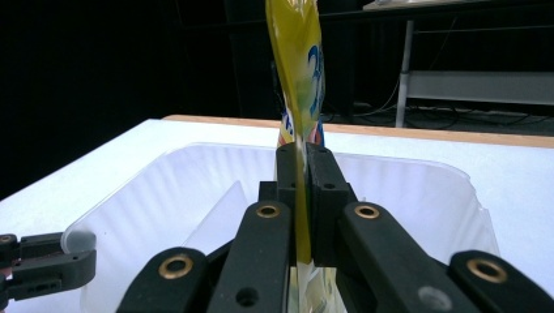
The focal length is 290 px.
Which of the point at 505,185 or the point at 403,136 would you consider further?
the point at 403,136

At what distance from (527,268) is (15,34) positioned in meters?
1.271

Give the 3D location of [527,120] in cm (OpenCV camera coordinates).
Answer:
(147.4, -21.0, 165.7)

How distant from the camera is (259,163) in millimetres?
247

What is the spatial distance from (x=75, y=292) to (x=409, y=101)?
173.0 cm

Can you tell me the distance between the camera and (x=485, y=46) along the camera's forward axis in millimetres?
1466

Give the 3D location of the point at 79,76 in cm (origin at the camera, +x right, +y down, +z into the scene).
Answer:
(-73.3, -29.7, 104.6)

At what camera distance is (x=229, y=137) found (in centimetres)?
45.7

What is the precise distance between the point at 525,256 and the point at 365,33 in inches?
69.77

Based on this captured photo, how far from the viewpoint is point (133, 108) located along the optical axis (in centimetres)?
127.5

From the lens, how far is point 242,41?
4.705 feet

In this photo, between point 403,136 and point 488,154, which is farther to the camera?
point 403,136

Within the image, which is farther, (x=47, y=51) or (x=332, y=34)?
(x=332, y=34)

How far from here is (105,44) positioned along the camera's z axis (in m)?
1.121

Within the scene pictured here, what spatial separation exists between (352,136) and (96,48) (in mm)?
1123

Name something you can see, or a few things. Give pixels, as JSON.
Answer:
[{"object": "flat yellow film", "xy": [301, 98]}]

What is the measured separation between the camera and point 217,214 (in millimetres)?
227

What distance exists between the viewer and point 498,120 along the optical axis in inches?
66.95
